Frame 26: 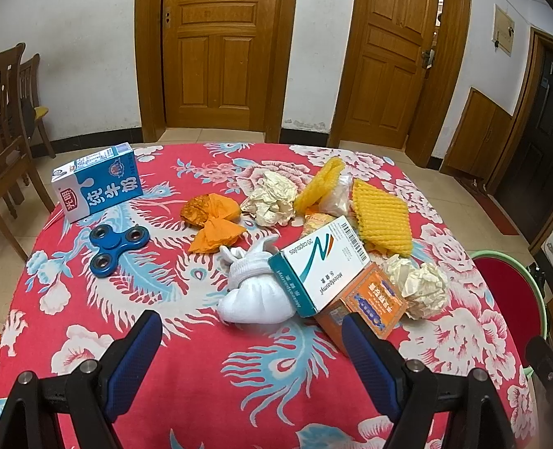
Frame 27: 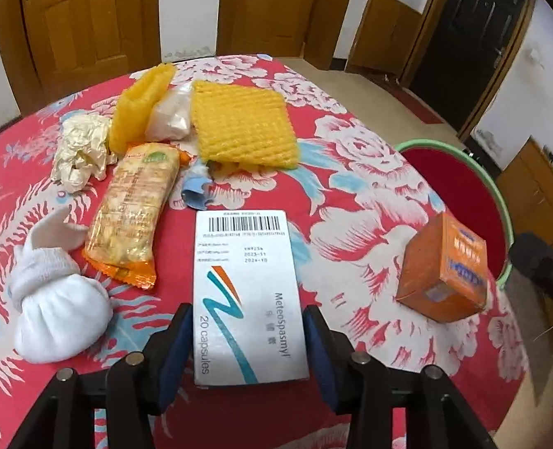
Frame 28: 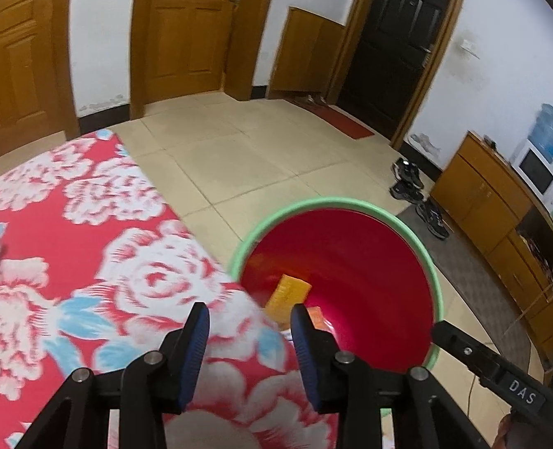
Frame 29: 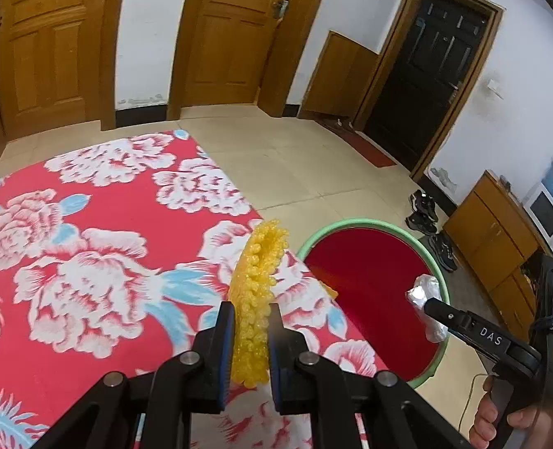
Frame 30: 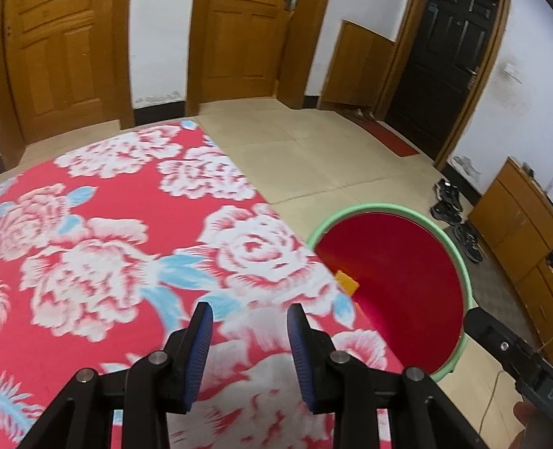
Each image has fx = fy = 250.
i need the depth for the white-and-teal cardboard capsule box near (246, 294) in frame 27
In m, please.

0.110 m.

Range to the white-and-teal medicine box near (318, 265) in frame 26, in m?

0.178 m.

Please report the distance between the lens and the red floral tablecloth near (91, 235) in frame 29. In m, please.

0.186 m.

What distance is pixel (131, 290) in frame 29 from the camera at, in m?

0.166 m.

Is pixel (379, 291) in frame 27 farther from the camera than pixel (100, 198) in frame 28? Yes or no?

No.

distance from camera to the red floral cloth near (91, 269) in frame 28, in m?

0.148 m.

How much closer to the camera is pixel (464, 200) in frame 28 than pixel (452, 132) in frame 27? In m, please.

0.549 m.

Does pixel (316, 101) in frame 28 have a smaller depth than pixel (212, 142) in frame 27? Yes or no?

No.

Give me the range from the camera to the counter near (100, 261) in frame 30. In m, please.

0.170 m.

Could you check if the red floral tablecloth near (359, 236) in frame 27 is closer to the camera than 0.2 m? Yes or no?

Yes.

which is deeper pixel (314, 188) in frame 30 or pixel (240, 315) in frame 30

Pixel (314, 188) in frame 30.

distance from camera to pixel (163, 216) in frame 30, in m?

0.216 m.

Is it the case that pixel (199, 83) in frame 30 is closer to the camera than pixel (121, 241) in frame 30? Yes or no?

No.

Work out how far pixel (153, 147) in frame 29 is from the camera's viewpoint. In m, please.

0.306 m.

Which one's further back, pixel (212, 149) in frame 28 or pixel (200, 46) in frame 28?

Pixel (200, 46) in frame 28.

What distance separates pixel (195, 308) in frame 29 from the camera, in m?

0.174 m.

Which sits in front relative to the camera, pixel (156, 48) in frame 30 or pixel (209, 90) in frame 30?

Pixel (156, 48) in frame 30.

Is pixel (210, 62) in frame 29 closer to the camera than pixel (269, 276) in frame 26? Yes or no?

No.

